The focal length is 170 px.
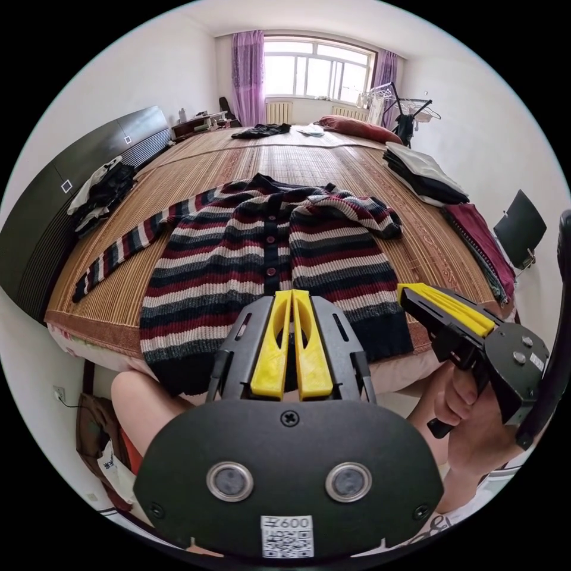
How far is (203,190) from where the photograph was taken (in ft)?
2.086

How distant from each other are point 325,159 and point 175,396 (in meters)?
1.238

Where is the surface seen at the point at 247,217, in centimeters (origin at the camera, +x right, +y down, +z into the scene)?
(-12.5, -22.8, 48.6)

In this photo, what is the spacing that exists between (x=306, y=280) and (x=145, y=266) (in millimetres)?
516

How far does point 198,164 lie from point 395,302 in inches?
50.03

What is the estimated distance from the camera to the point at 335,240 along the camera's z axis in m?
0.459

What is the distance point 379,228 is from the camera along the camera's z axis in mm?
471

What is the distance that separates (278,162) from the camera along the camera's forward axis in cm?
76.5

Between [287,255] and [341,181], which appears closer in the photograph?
[287,255]

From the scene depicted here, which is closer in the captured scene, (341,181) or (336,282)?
(336,282)

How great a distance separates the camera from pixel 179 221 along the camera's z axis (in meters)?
0.485

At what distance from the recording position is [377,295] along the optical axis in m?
0.375

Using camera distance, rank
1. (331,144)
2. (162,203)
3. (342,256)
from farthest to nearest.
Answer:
(331,144), (162,203), (342,256)

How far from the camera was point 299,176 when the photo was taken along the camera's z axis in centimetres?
67.6

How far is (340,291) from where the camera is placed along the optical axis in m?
0.381

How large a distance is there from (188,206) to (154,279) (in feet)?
1.160

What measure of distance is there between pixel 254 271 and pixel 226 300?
0.095 m

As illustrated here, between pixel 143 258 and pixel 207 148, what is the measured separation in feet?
3.939

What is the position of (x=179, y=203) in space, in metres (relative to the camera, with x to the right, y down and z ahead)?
(-0.460, -0.374, 0.575)

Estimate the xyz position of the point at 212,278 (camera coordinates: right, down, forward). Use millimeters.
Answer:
(-182, -31, 386)

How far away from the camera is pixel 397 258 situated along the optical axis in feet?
1.468

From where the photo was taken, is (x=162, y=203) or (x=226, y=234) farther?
(x=162, y=203)

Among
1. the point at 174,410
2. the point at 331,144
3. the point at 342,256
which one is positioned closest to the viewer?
the point at 174,410
